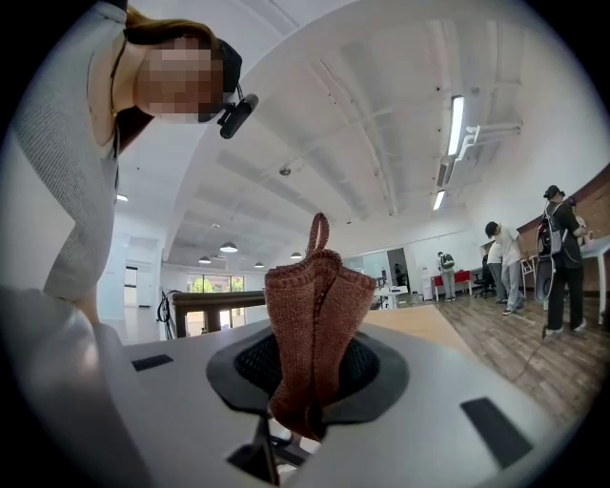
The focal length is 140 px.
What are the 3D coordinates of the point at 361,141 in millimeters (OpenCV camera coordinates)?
(1075, -2125, 2434)

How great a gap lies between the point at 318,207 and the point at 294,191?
1.270 metres

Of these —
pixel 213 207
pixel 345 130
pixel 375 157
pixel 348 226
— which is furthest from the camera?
pixel 348 226

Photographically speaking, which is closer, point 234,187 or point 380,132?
point 380,132

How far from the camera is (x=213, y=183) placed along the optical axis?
11.001ft

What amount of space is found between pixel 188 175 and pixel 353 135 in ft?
9.234

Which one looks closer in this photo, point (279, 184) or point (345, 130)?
point (345, 130)

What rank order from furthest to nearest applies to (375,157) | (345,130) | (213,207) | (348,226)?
(348,226), (213,207), (375,157), (345,130)

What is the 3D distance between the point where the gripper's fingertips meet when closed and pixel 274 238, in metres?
7.705

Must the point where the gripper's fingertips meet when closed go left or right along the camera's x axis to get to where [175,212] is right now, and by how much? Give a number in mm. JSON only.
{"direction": "left", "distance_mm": 2245}

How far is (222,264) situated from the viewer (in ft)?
24.950

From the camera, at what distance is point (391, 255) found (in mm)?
6234

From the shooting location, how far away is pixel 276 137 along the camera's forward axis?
239.5 centimetres

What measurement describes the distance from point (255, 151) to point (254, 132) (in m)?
0.458

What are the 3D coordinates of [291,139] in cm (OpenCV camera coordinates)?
(-34.2, -212.7, 246.5)

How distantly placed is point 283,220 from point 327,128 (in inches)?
157.83

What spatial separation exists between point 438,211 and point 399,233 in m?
1.810

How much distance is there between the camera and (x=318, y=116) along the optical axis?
6.549 feet

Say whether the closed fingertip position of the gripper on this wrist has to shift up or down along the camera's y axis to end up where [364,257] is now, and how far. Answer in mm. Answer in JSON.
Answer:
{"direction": "down", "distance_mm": 501}

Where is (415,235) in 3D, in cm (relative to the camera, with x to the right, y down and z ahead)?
(421.6, -43.0, 493.9)

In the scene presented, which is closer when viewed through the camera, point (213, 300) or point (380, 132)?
point (213, 300)

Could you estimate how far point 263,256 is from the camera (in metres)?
8.823

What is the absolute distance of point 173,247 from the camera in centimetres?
574.9

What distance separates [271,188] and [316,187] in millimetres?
1316

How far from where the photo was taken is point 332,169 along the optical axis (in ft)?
10.691

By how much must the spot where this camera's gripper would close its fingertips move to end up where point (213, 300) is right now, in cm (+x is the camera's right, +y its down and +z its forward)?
(-40.7, 18.4, 43.9)

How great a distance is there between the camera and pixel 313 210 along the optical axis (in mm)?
5221
